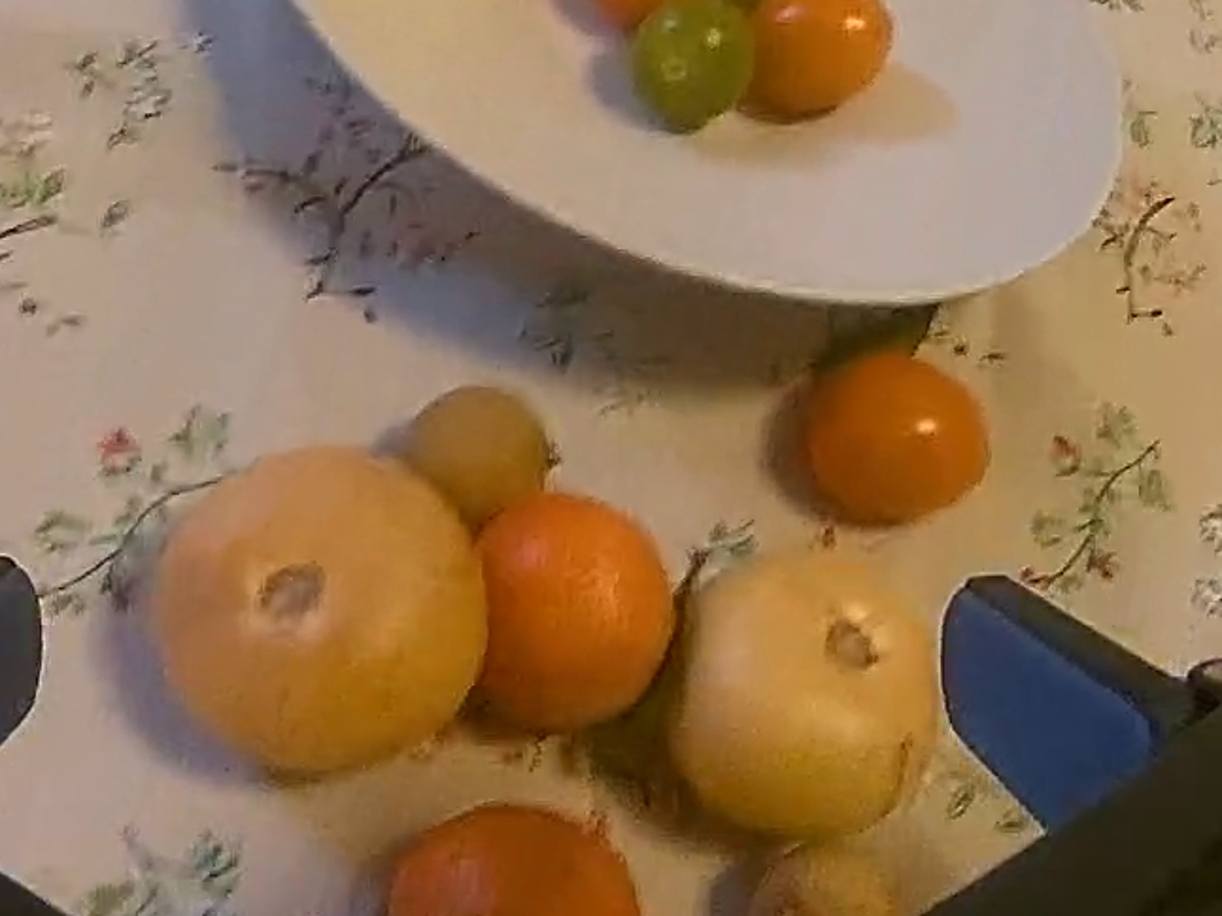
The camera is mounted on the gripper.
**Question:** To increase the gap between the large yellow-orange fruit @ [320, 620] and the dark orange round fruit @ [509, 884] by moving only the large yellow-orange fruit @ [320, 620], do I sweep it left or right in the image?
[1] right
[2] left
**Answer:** 2

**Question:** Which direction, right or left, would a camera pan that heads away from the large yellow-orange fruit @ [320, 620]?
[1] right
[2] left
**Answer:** 1

